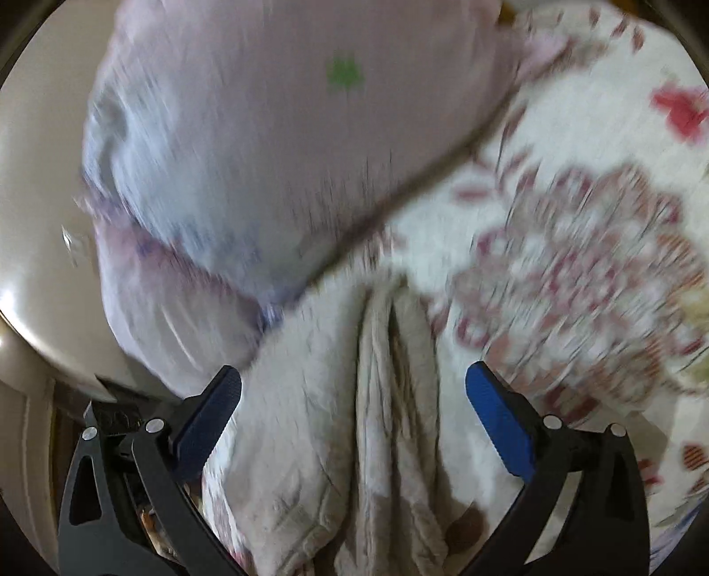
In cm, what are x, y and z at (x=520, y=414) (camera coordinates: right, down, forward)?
(5.3, 4.0, 6.8)

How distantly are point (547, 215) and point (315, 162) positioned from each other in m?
0.147

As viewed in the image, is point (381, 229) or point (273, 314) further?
point (273, 314)

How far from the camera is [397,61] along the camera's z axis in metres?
0.116

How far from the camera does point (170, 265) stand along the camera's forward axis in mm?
306

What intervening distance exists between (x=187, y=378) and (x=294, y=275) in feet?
1.261

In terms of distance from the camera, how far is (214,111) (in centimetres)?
12.9

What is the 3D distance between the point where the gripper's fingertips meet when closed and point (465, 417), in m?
0.064

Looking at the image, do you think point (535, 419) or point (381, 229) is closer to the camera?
point (535, 419)

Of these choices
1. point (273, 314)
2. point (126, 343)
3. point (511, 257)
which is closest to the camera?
point (511, 257)

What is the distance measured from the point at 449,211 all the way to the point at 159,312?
387 mm

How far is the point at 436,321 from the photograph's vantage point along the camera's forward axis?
15.9cm

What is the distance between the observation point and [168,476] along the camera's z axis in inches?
1.65

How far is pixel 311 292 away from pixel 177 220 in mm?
165

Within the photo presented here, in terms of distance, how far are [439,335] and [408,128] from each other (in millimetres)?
133

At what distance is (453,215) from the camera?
17.3 centimetres

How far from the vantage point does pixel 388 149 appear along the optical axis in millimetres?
165

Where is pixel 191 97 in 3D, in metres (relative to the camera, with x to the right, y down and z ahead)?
(-0.106, -0.124, 0.121)

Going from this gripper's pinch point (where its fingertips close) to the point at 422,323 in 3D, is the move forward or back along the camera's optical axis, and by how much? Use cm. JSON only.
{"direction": "forward", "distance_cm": 3.7}

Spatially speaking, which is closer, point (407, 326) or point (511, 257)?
point (511, 257)

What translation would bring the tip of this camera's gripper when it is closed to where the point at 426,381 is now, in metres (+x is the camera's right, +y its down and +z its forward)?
(0.041, 0.017, 0.017)

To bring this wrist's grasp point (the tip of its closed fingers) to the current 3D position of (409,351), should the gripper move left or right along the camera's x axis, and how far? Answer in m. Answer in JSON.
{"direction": "right", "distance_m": 0.033}

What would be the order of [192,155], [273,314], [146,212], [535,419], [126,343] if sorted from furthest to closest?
1. [126,343]
2. [273,314]
3. [146,212]
4. [192,155]
5. [535,419]

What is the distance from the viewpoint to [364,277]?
0.234 meters

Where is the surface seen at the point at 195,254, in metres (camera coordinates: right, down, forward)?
(-0.174, -0.037, 0.262)

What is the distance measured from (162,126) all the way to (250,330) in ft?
0.953

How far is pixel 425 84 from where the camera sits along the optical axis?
0.130 metres
